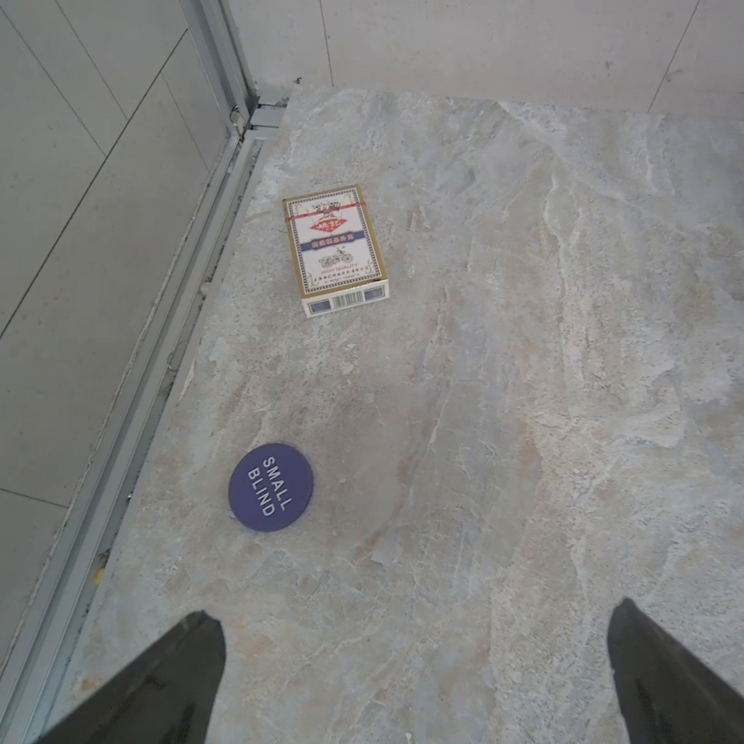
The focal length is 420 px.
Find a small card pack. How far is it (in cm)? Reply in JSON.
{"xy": [329, 228], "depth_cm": 29.3}
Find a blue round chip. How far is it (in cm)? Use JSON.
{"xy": [271, 487], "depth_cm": 23.4}
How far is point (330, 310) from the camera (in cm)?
28.4
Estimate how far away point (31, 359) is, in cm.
25.0
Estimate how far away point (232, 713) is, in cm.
19.3
